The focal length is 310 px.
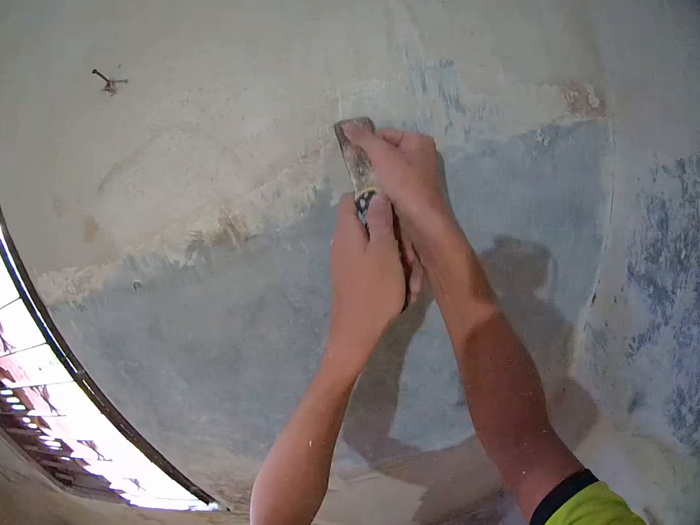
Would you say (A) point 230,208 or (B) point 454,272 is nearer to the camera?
(B) point 454,272

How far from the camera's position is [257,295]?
36.4 cm

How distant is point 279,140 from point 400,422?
52.7 centimetres

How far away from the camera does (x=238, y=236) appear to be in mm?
325

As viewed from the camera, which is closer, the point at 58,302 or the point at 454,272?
the point at 454,272

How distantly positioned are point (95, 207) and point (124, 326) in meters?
0.176

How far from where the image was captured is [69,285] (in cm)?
29.3

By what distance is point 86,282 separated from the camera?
0.300 metres

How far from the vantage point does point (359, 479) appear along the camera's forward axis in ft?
2.066

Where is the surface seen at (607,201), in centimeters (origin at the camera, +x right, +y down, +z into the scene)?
(48.4, -11.9, 41.0)

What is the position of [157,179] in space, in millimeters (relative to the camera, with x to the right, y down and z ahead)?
(-205, -93, 275)

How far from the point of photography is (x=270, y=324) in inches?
15.21

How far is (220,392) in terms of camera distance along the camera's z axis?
0.421 m

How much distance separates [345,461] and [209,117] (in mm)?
674

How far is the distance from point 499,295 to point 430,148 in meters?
0.293

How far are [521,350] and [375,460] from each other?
51.3cm

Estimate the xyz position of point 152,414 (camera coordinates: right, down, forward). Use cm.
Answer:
(-35.5, 27.6, 41.9)

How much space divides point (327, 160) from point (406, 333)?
263 millimetres

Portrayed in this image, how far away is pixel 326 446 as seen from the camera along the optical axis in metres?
0.232

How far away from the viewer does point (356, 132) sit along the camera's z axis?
28.1 cm

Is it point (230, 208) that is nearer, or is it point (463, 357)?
point (463, 357)
